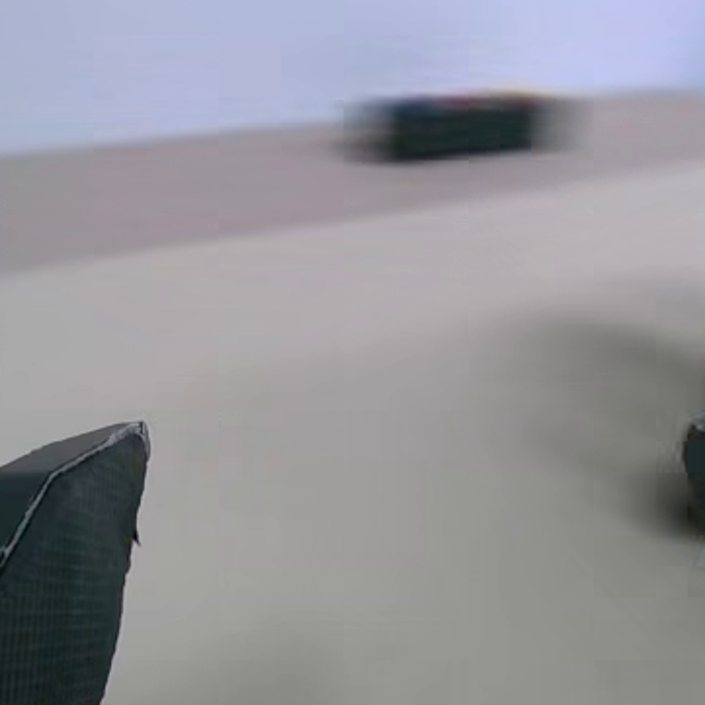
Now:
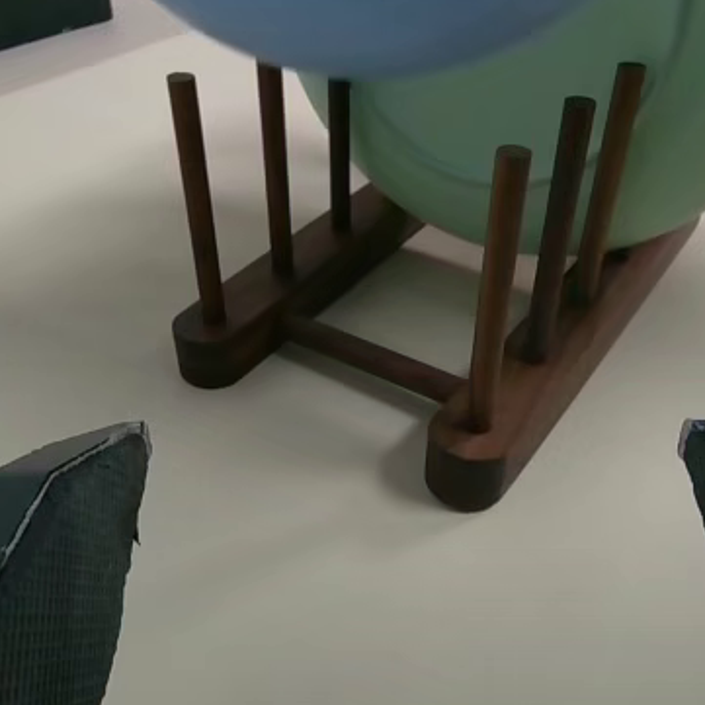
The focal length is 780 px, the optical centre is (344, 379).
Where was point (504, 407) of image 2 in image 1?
out of view
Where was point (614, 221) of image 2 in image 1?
out of view
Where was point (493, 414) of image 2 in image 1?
out of view
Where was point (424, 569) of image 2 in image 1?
out of view
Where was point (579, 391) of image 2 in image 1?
out of view
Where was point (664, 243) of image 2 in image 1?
out of view
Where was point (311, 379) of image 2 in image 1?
out of view
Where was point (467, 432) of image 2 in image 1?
out of view
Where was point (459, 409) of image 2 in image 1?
out of view
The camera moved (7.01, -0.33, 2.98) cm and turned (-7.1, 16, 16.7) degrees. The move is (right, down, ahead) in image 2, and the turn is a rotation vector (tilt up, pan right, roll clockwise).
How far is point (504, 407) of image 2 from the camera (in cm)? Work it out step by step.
Same point in image 1: out of view, so can't triangulate
Estimated depth ≈ 21.7 cm
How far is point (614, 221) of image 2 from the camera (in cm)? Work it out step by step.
Same point in image 1: out of view, so can't triangulate
Estimated depth ≈ 25.1 cm
